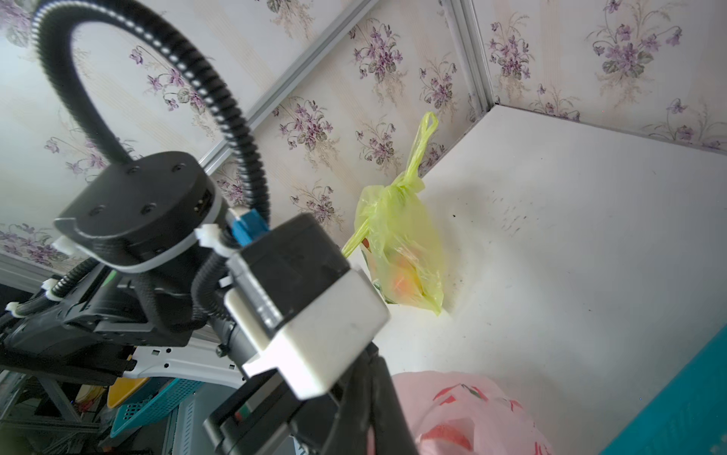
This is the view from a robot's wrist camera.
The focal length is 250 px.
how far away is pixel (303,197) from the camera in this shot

roughly 680 millimetres

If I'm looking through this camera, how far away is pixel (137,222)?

roughly 113 millimetres

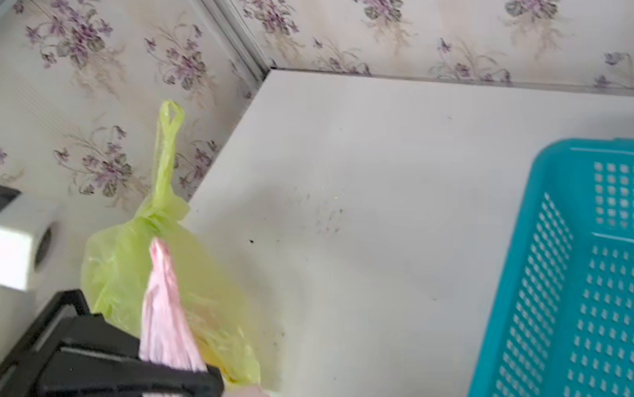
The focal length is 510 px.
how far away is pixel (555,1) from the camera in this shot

roughly 601 millimetres

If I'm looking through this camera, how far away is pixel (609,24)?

roughly 595 millimetres

